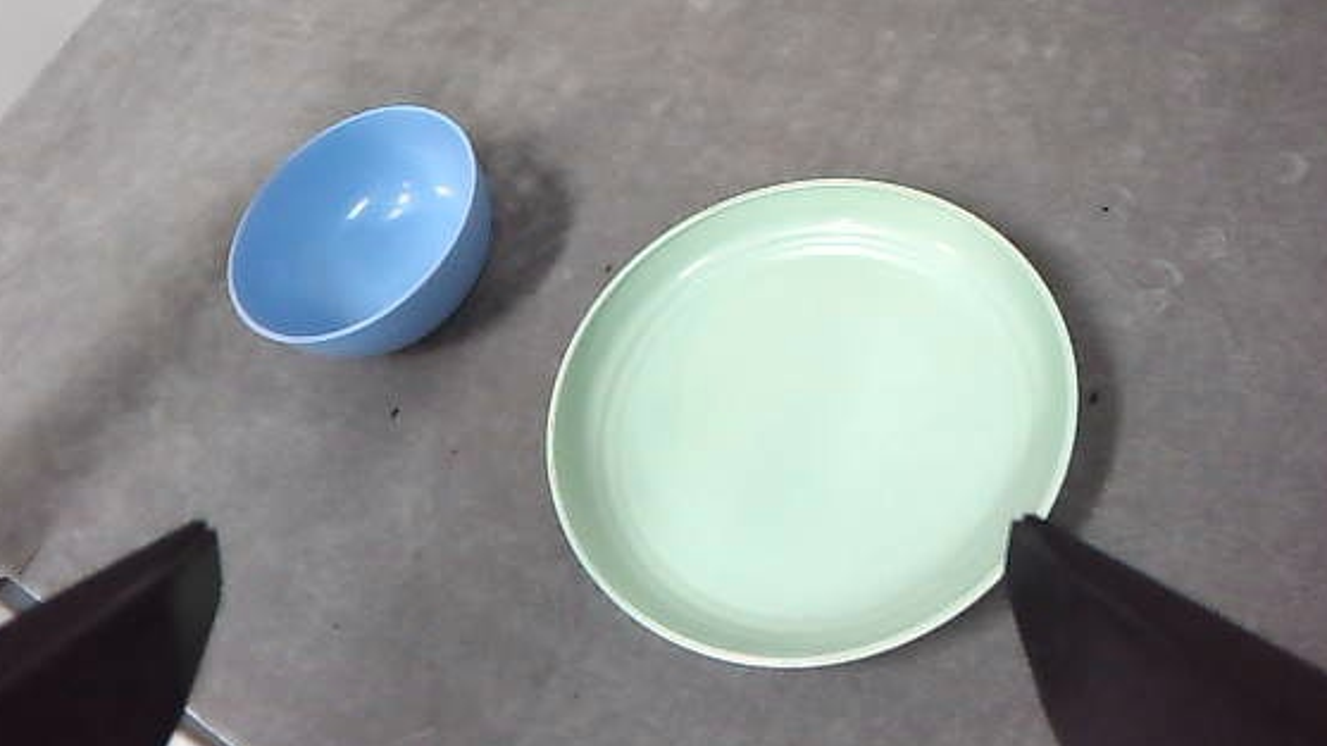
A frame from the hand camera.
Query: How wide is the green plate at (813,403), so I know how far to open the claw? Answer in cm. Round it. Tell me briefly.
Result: The breadth of the green plate at (813,403) is about 19cm.
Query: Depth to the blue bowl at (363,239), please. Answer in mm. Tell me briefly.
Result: From where the picture was taken, the blue bowl at (363,239) is about 559mm away.
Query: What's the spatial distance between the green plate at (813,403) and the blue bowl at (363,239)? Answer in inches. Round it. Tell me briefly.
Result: The Euclidean distance from the green plate at (813,403) to the blue bowl at (363,239) measures 10in.
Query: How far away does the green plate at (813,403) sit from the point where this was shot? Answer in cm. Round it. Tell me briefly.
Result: In camera coordinates, the green plate at (813,403) has a depth of 42cm.
